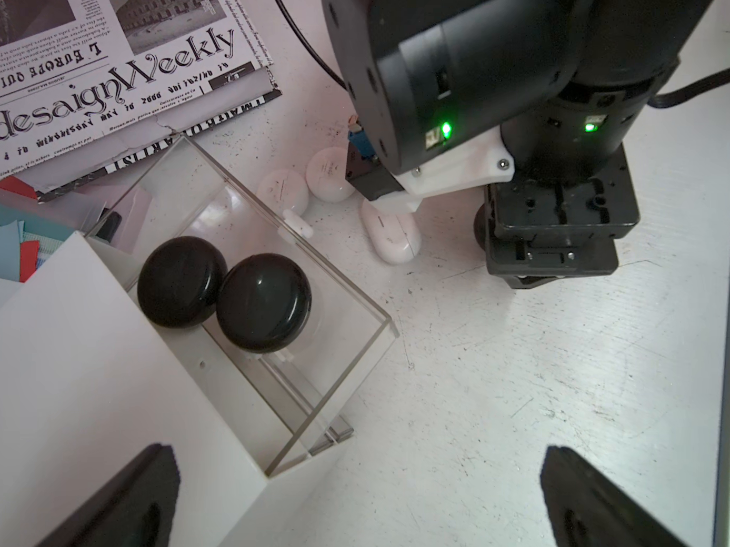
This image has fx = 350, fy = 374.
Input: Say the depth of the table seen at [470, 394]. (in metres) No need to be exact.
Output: 0.26 m
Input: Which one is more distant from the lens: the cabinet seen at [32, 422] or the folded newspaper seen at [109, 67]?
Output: The folded newspaper
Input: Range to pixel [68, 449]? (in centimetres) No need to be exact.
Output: 15 cm
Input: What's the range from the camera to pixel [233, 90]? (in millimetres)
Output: 347 mm
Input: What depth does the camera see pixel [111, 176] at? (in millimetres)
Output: 373 mm
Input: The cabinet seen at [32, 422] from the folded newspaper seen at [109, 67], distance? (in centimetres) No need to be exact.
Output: 31 cm
